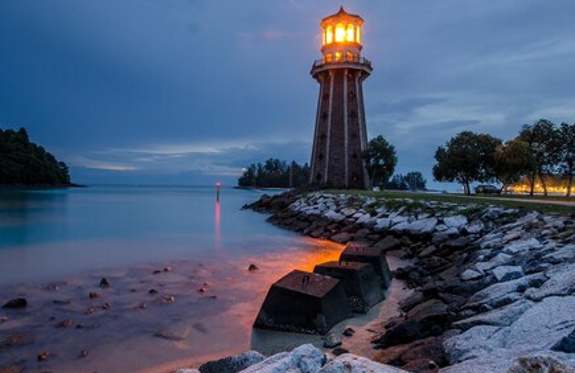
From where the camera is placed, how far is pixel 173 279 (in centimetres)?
1280

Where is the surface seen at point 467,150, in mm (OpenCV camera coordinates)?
(19011, -3934, 43332)

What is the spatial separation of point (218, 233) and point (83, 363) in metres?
20.1

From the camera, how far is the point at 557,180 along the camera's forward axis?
230 ft

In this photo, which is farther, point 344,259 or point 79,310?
point 344,259

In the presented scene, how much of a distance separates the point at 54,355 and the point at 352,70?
43.8m

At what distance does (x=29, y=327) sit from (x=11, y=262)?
8.84m

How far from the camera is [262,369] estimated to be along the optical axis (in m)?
4.07

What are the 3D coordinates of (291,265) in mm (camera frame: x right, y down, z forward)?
(122, 3013, 15512)

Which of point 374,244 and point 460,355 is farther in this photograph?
point 374,244

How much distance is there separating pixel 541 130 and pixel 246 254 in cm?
4056

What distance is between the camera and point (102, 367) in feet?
21.3

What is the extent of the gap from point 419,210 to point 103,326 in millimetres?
15874

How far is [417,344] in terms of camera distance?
618 centimetres

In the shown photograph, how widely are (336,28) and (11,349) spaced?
45628mm

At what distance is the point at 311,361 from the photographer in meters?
4.20

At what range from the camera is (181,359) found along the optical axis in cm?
701

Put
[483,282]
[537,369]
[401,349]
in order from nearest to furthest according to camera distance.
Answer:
1. [537,369]
2. [401,349]
3. [483,282]

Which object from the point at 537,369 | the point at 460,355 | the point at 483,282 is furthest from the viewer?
the point at 483,282

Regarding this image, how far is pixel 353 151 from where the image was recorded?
151 ft

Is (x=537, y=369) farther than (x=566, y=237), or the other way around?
(x=566, y=237)

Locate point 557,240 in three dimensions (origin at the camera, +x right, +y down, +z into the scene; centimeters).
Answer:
(655, 129, 1017)

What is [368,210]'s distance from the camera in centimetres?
2442
